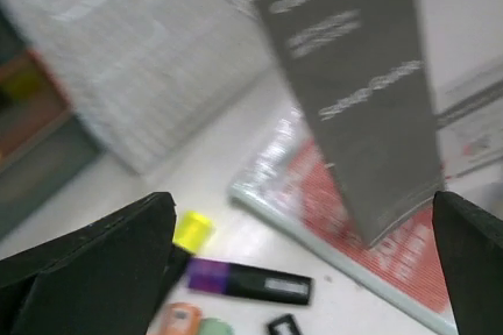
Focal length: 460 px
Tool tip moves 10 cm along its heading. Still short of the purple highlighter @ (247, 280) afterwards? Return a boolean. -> false
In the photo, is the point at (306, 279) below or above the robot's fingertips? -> below
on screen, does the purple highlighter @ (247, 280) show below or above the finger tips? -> below
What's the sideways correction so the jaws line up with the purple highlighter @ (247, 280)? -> 5.2 cm to the left
